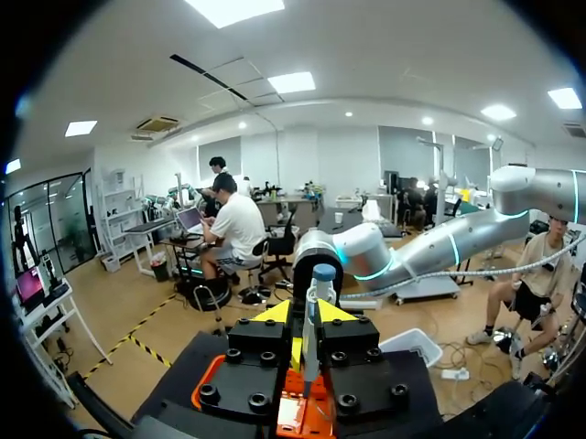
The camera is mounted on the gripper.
(1) Please determine how far apart the surface at <361, 162> and the surface at <189, 335> are. Tell me briefly.
Solution: Looks like 16.0 feet.
(2) depth from camera for the surface at <201, 124>
Tell me briefly.
Solution: The camera is 10.6 feet from the surface at <201, 124>.
(3) Give me the depth of the surface at <254, 217>. Tell me briefly.
Solution: About 5.6 feet from the camera.
(4) When you look at this photo, can you tell me which of the two, the surface at <361, 162> or the surface at <210, 113>, is positioned farther away from the camera that took it? Tell me briefly.
Solution: The surface at <361, 162> is further.
